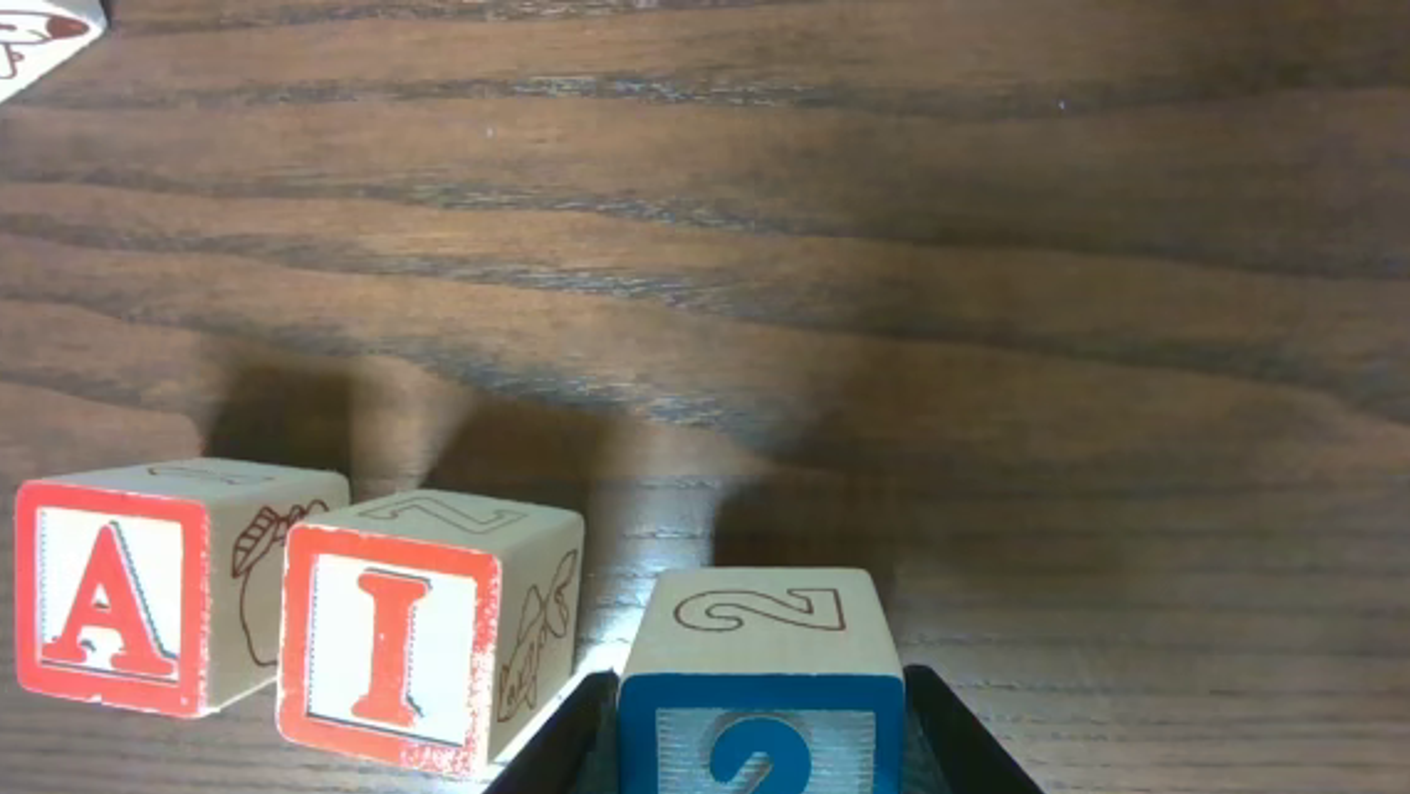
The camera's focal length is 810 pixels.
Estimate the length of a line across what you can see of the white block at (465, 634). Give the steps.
True span ≈ 4.0 cm
Edge pixels: (284, 619), (573, 644)
Span in pixels = √((573 - 284)² + (644 - 619)²) = 290 px
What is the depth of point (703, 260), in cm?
12.1
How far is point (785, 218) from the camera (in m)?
0.12
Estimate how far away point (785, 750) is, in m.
0.08
